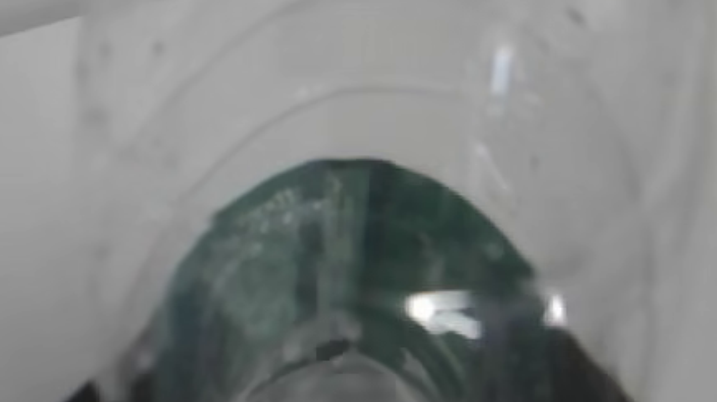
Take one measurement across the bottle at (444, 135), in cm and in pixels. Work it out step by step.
Real size ≈ 19.5 cm
Edges: (81, 135), (706, 135)
Apparent size = 706 - 81 = 625 px
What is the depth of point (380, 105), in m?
0.265
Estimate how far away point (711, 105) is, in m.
0.280
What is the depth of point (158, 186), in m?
0.224
